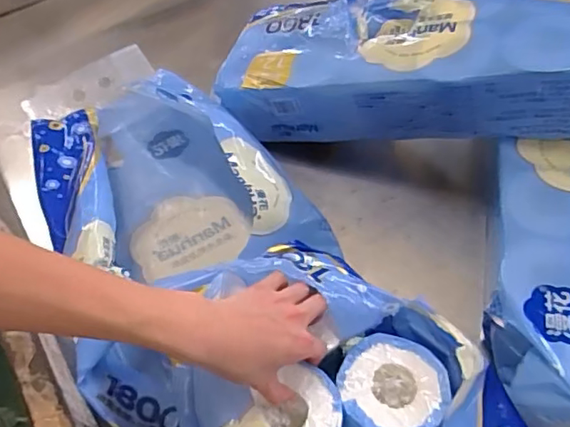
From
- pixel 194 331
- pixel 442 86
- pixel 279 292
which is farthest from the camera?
pixel 442 86

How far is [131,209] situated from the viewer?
2.704 feet

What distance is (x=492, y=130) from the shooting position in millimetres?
684

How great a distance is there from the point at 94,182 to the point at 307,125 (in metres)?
0.297

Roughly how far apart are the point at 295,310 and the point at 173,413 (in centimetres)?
22.5

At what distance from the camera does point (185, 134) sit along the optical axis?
0.903 m

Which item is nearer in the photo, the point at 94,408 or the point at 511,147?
the point at 94,408

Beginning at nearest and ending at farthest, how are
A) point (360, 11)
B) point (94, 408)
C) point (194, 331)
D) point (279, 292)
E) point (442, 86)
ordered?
point (194, 331) < point (279, 292) < point (94, 408) < point (442, 86) < point (360, 11)

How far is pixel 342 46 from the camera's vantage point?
2.532 ft

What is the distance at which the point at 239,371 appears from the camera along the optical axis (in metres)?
0.453

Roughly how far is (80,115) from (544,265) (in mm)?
676

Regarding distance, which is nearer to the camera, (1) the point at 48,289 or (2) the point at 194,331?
(1) the point at 48,289

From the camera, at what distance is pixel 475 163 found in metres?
0.807

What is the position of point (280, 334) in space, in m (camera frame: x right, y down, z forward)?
(-0.004, 0.101, 0.470)

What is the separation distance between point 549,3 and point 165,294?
556 millimetres

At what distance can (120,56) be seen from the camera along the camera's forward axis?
3.031ft

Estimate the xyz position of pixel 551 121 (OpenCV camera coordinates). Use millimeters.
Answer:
(312, -108, 646)

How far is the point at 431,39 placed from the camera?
2.285 ft

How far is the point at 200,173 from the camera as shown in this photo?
0.858m

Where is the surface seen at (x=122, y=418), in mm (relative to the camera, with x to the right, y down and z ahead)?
(-163, 205, 575)

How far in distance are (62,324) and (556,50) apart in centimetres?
56.6

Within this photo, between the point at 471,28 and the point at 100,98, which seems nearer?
the point at 471,28

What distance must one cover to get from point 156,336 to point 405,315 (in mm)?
273
